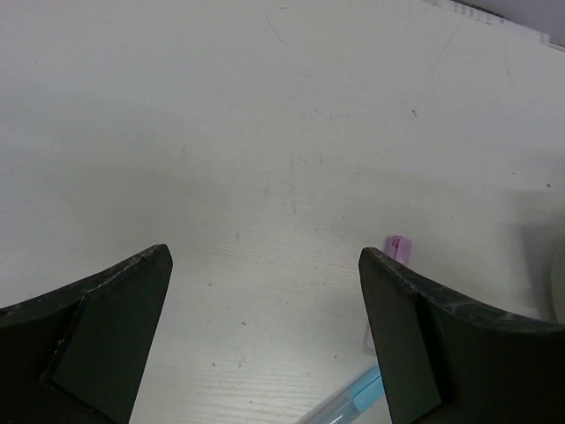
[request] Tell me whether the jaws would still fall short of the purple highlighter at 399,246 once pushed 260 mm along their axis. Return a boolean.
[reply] false
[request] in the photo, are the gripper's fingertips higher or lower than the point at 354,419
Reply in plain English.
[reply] The gripper's fingertips are higher in the photo.
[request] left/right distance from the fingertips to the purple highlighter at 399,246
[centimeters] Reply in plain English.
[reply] With respect to the gripper tips, the lateral displacement of the purple highlighter at 399,246 is 13.5 cm right.
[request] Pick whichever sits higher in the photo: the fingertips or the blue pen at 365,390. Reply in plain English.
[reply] In the photo, the fingertips appear higher than the blue pen at 365,390.
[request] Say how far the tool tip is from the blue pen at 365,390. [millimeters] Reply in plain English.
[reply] The blue pen at 365,390 is located 238 mm from the end effector's fingertips.
